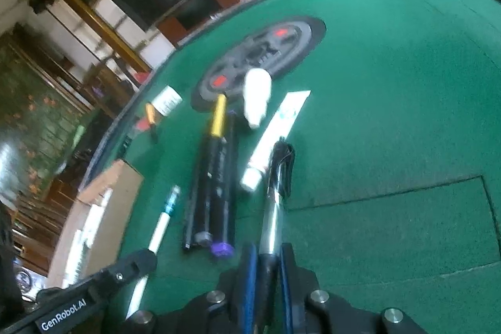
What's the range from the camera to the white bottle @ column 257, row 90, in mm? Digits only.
216
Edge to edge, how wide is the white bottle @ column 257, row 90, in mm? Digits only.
24
